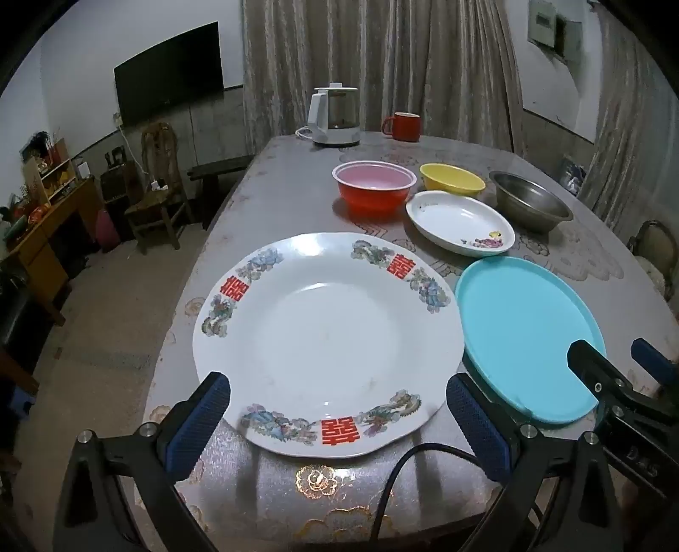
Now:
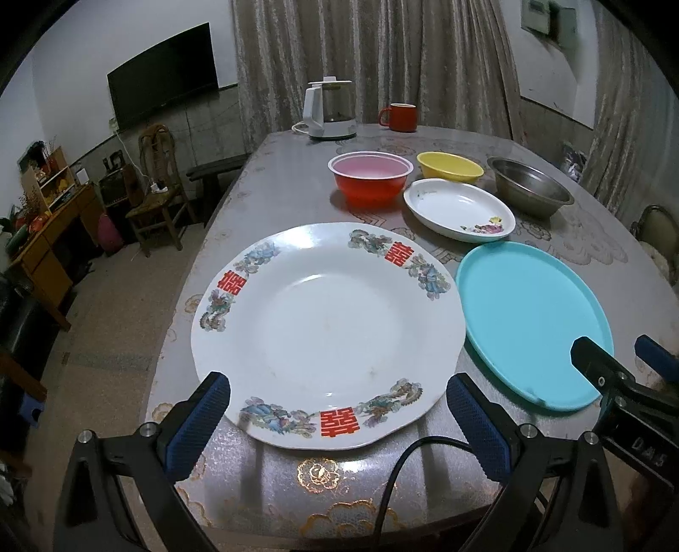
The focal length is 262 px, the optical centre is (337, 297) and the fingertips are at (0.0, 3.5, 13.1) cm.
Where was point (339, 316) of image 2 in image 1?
[339, 325]
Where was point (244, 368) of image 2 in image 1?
[244, 375]
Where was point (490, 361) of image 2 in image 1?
[486, 374]
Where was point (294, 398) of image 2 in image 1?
[294, 407]
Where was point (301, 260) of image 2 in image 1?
[303, 268]
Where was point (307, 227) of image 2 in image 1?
[311, 235]
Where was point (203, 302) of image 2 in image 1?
[205, 306]
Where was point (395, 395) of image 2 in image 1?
[394, 406]
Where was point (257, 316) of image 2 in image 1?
[258, 322]
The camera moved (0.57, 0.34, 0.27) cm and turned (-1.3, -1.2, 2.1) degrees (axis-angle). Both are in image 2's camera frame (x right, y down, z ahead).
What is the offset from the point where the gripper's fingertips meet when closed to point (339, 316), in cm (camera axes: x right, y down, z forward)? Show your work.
Match in image 1: (339, 325)
Lens distortion: small
Without the rotation = (339, 325) rotated by (1.3, 1.2, -2.1) degrees = (345, 319)
Shift in x = 345 - 339 = 6 px, too small to triangulate
Depth: about 20.8 cm
Right of the camera = (x - centre x) * depth / focal length = (339 - 337) * 20.8 / 262 = 0.2 cm
Down from the camera = (y - centre y) * depth / focal length = (316 - 297) * 20.8 / 262 = 1.5 cm
Offset = (right, down, depth) - fingertips = (0.2, 1.5, 20.8) - (0.0, 3.5, 13.1) = (0.2, -2.0, 7.7) cm
Between the fingers? no
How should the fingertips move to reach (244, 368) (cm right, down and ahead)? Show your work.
Match in image 1: (244, 375)
Lens distortion: small
Without the rotation = (244, 375) rotated by (1.3, 1.2, -2.1) degrees = (253, 371)
Shift in x = 253 - 244 = 9 px, too small to triangulate
Depth: about 16.6 cm
Right of the camera: about -6.3 cm
Down from the camera: about 4.9 cm
Offset = (right, down, depth) - fingertips = (-6.3, 4.9, 16.6) - (0.0, 3.5, 13.1) = (-6.3, 1.4, 3.5) cm
Between the fingers? no
